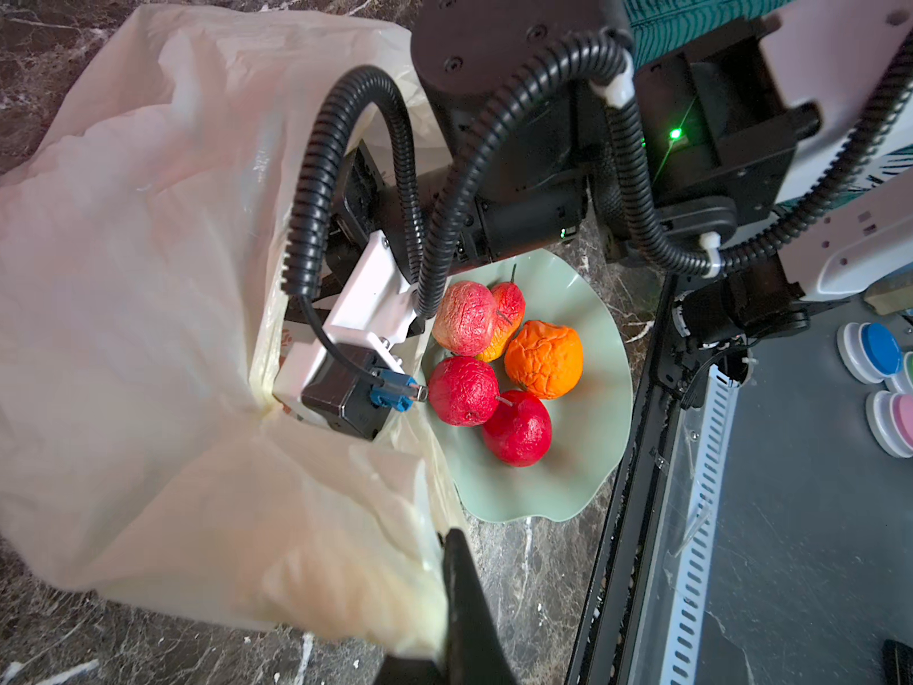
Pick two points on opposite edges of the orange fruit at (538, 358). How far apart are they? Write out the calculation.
Actual span ≈ 6.7 cm
Edge pixels: (507, 352), (582, 368)
Apparent span = √((582 - 507)² + (368 - 352)²) = 77 px
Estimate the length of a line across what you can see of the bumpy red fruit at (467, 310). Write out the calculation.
Actual span ≈ 5.5 cm
Edge pixels: (457, 354), (475, 282)
Apparent span = √((475 - 457)² + (354 - 282)²) = 74 px
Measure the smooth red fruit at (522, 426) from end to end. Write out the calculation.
Actual span ≈ 5.6 cm
Edge pixels: (503, 460), (538, 398)
Apparent span = √((538 - 503)² + (460 - 398)²) = 71 px
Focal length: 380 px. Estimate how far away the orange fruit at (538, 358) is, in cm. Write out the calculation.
Distance = focal length · actual span / apparent span = 380 · 6.7 / 77 = 33.1 cm
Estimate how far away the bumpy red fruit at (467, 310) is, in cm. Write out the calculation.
Distance = focal length · actual span / apparent span = 380 · 5.5 / 74 = 28.2 cm
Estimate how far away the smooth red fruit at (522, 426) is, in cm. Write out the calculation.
Distance = focal length · actual span / apparent span = 380 · 5.6 / 71 = 30.0 cm
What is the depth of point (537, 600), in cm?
33.1
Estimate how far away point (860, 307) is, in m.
0.620
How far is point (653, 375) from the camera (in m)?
0.440
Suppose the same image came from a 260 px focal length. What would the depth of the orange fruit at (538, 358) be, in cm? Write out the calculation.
Distance = focal length · actual span / apparent span = 260 · 6.7 / 77 = 22.6 cm
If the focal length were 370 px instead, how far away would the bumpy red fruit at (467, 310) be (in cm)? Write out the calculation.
Distance = focal length · actual span / apparent span = 370 · 5.5 / 74 = 27.5 cm
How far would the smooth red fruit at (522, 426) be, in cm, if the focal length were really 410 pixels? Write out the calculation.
Distance = focal length · actual span / apparent span = 410 · 5.6 / 71 = 32.3 cm
